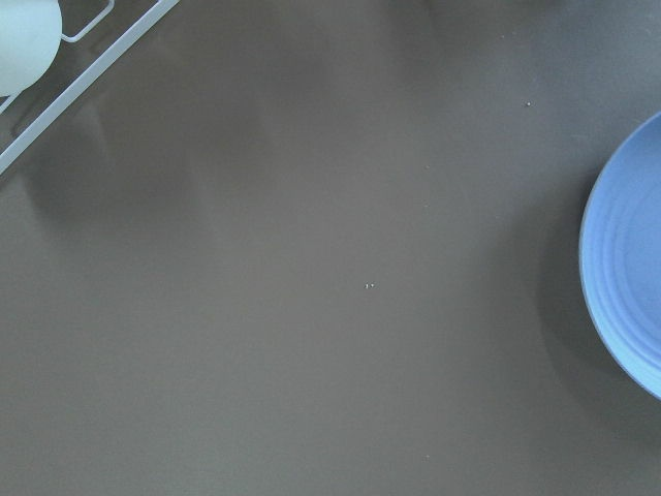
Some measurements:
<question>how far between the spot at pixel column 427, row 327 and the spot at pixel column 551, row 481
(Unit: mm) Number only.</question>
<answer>144</answer>
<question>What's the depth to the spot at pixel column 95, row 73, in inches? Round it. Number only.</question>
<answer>14</answer>
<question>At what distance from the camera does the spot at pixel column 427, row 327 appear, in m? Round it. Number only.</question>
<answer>0.35</answer>
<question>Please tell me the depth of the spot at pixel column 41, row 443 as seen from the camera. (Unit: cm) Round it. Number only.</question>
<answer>36</answer>
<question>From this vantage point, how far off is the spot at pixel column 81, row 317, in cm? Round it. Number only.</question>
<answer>36</answer>
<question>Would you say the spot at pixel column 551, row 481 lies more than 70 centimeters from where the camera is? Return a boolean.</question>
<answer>false</answer>
